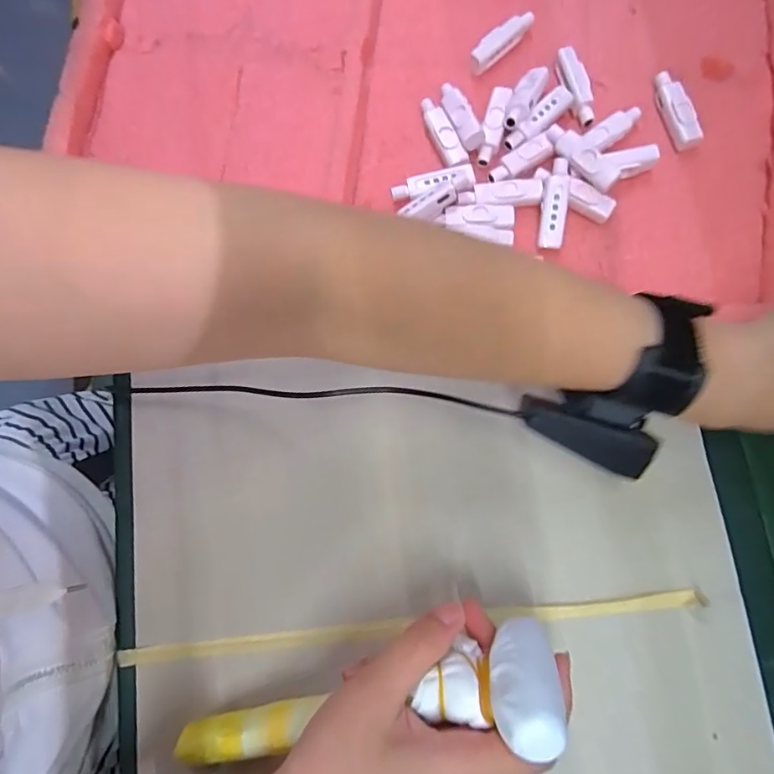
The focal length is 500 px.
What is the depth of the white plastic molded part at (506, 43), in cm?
36.8
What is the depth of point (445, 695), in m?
0.24
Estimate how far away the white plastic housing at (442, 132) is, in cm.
35.0
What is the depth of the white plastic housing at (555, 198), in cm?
32.7
